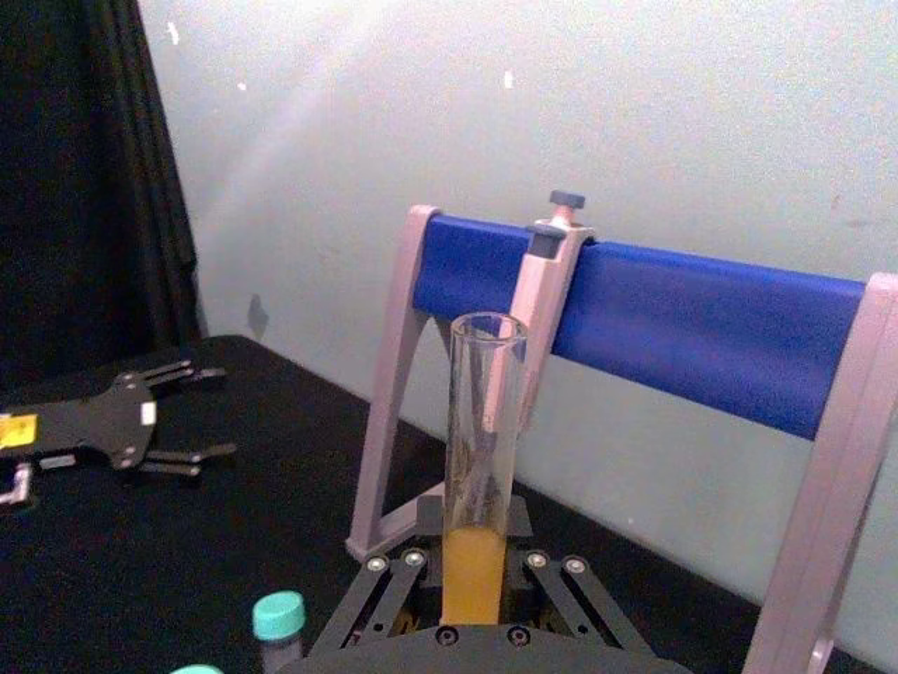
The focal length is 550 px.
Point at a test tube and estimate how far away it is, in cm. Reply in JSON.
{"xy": [474, 579], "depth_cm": 13.9}
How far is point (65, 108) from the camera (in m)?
0.84
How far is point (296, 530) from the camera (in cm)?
47.8
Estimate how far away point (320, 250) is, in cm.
69.9
